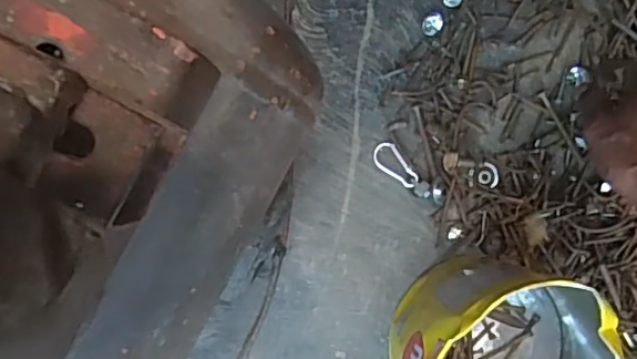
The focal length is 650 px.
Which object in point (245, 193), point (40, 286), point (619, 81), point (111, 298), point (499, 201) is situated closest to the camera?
point (40, 286)

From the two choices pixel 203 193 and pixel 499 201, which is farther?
pixel 499 201

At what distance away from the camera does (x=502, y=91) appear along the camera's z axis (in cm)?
52.9

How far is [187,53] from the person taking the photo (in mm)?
207

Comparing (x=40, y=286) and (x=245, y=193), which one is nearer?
(x=40, y=286)

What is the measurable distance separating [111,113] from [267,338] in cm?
38.5

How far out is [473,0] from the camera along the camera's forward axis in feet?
1.731

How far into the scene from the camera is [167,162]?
202mm

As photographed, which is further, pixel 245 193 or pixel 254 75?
pixel 245 193

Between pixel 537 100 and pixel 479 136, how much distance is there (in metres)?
0.059

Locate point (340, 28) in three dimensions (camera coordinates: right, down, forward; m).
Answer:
(0.019, -0.123, 0.529)

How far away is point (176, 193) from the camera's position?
0.257m

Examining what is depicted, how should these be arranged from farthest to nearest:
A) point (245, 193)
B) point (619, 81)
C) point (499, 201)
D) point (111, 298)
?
point (499, 201)
point (619, 81)
point (245, 193)
point (111, 298)

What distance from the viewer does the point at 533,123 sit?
530mm

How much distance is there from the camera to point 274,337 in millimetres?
528

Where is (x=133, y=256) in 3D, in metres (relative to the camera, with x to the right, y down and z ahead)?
(-0.069, 0.029, 0.255)

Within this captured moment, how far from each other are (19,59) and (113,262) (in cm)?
10.9

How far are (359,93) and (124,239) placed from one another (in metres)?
0.316

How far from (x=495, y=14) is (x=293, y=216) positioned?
0.779ft

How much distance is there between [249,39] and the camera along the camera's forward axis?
0.253 metres

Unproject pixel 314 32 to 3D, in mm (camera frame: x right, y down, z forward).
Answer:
(-2, -118, 528)

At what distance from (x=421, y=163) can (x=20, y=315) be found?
0.458 m

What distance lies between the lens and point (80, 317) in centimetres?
24.7
